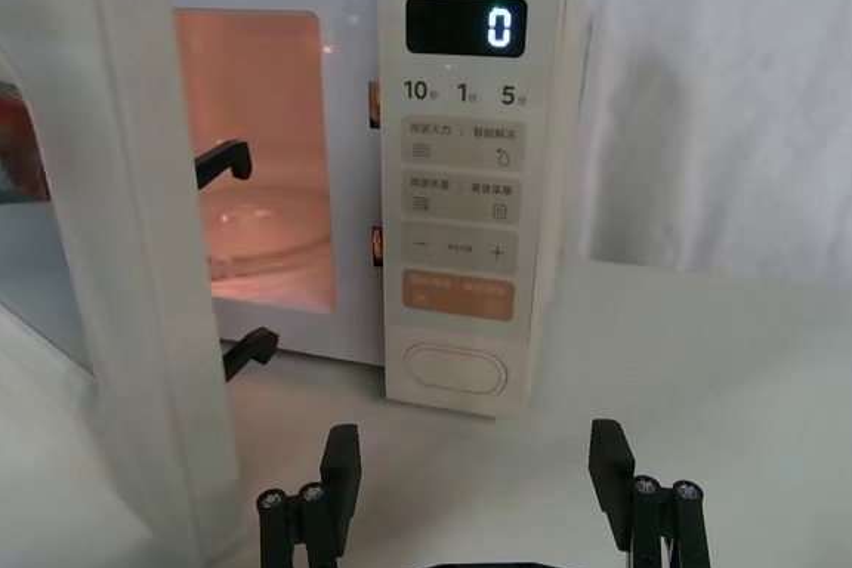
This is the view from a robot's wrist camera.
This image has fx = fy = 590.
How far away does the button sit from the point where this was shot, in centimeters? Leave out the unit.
31.9
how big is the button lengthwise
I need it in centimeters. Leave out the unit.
5.7
